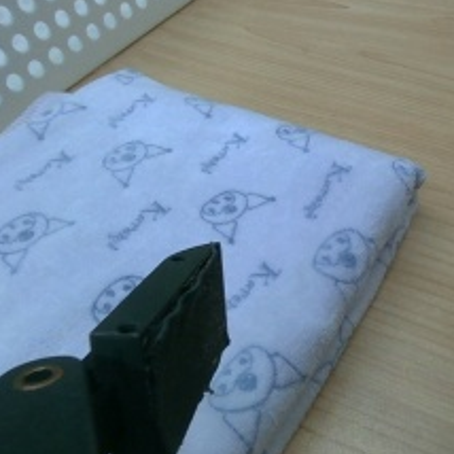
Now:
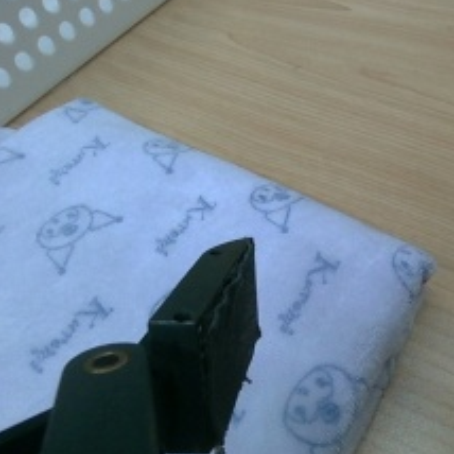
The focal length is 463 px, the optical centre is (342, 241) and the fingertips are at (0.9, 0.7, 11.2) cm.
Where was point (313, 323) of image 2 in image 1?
[333, 206]
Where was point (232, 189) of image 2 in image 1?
[261, 127]
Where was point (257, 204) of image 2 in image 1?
[282, 136]
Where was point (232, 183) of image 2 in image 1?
[260, 123]
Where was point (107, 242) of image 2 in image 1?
[160, 165]
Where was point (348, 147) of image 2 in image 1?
[352, 107]
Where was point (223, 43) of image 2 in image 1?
[241, 34]
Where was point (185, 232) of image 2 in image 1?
[224, 157]
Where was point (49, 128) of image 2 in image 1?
[105, 87]
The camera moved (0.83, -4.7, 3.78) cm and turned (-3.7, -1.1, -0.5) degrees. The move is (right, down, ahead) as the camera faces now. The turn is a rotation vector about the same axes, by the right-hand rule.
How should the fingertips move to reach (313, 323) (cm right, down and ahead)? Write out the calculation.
Match in image 1: (333, 206)
Lens distortion: small
Corrected for the turn = (333, 206) rotated by (3.7, 1.1, 0.5) degrees = (342, 176)
Parallax in y = 176 - 323 = -147 px
Pixels from centre = 176 - 241 = -65 px
Depth = (focal length * move down - pixels from centre * move ahead) / parallax = (463 * (-4.7) - (-65) * 3.78) / (-147) = (-2176.1 - (-245.7)) / (-147) = -1930.4 / (-147) = 13.1 cm
Right of the camera = (x - centre x) * depth / focal length = (313 - 342) * 13.1 / 463 = -0.8 cm
Down from the camera = (y - centre y) * depth / focal length = (323 - 241) * 13.1 / 463 = 2.3 cm
Offset = (right, down, depth) - fingertips = (-0.8, 2.3, 13.1) - (0.9, 0.7, 11.2) = (-1.7, 1.6, 1.9) cm
Between the fingers? no
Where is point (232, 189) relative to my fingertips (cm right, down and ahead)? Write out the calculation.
Match in image 1: (261, 127)
Lens distortion: small
Corrected for the turn = (261, 127) rotated by (3.7, 1.1, 0.5) degrees = (270, 94)
Parallax in y = 94 - 189 = -95 px
Pixels from centre = 94 - 241 = -147 px
Depth = (focal length * move down - pixels from centre * move ahead) / parallax = (463 * (-4.7) - (-147) * 3.78) / (-95) = (-2176.1 - (-555.66)) / (-95) = -1620.44 / (-95) = 17.1 cm
Right of the camera = (x - centre x) * depth / focal length = (232 - 342) * 17.1 / 463 = -4.1 cm
Down from the camera = (y - centre y) * depth / focal length = (189 - 241) * 17.1 / 463 = -1.9 cm
Offset = (right, down, depth) - fingertips = (-4.1, -1.9, 17.1) - (0.9, 0.7, 11.2) = (-5.0, -2.6, 5.9) cm
Between the fingers? no
